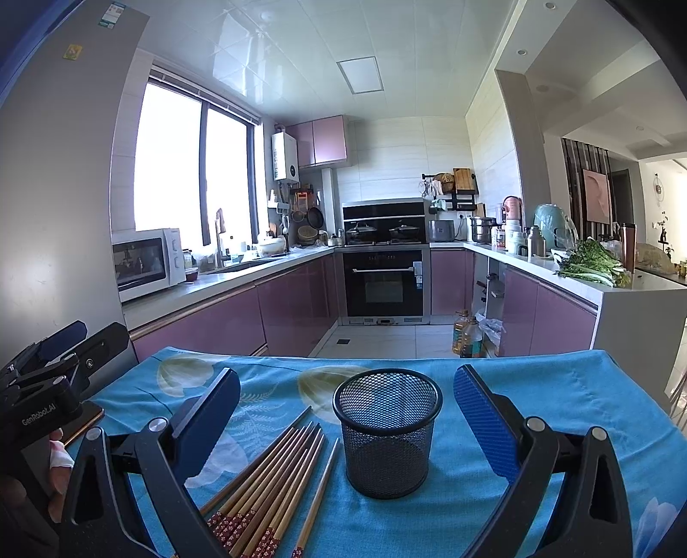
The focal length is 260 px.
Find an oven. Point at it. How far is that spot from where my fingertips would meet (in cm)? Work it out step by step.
Where the fingertips would meet: at (347, 370), depth ≈ 12.9 cm
Oven: at (385, 285), depth ≈ 244.7 cm
Ahead = object depth - fingertip depth = 244.7 - 12.9 = 231.8 cm
Right of the fingertips ≈ 37.2 cm
Down from the fingertips ≈ -14.7 cm
Distance = sqrt(ahead^2 + right^2 + down^2) = sqrt(231.8^2 + 37.2^2 + (-14.7)^2) = 235.2 cm
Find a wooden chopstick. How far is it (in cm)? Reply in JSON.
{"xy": [313, 514], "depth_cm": 16.6}
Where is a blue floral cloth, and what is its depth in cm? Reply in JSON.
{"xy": [537, 392], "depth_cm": 27.3}
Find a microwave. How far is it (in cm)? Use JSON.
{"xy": [149, 258], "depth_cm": 78.0}
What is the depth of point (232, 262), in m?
1.685
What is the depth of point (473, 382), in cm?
9.8
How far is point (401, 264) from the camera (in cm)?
235.6
